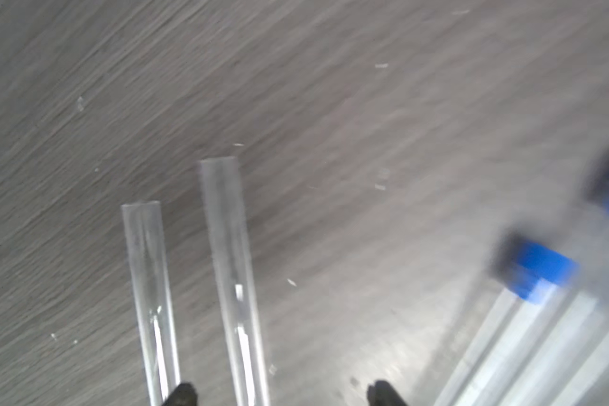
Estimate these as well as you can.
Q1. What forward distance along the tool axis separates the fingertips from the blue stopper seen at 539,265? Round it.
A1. 4 centimeters

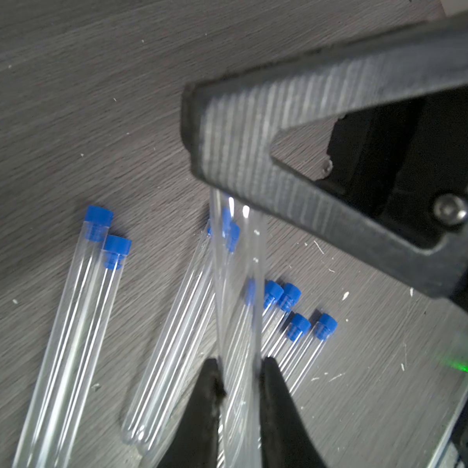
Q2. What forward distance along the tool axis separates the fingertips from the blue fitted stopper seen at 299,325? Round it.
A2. 10 centimeters

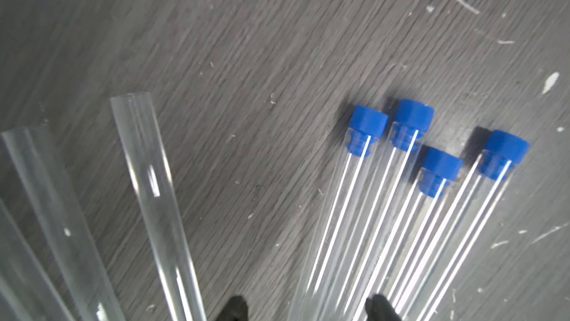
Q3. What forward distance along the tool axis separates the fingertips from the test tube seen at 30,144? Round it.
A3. 6 centimeters

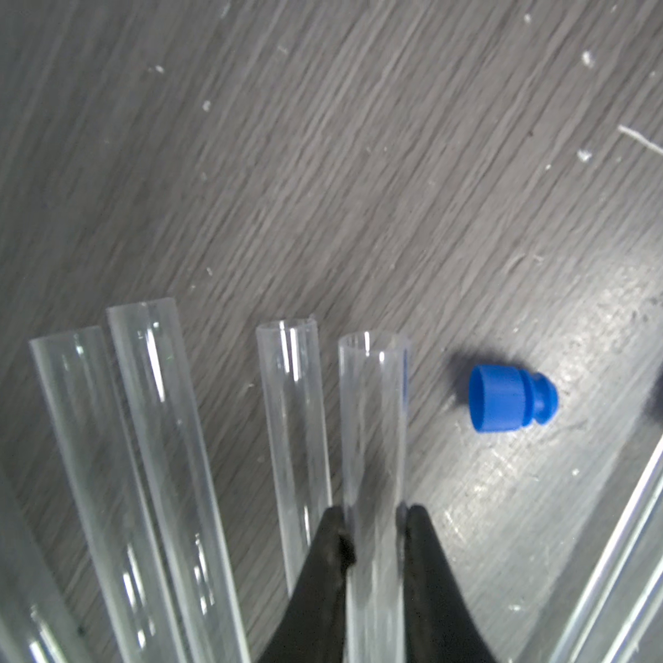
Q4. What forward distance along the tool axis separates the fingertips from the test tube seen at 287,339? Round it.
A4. 3 centimeters

